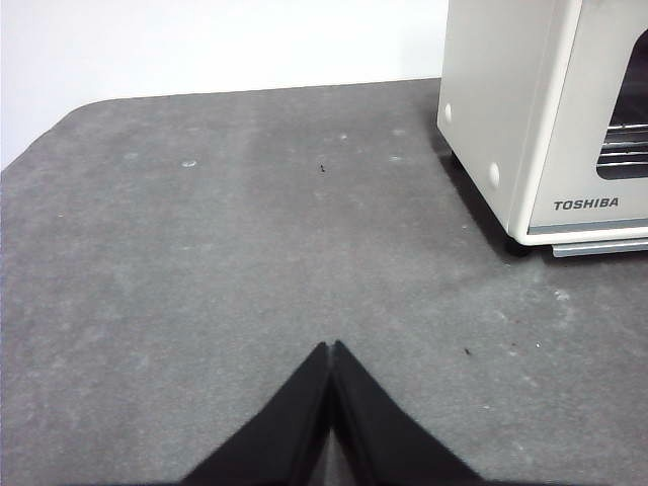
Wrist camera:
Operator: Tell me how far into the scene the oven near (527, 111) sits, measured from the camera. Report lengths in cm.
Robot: 27.0 centimeters
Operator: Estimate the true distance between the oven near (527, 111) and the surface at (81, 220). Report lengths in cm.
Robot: 36.5 centimeters
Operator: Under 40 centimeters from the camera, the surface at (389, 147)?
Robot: no
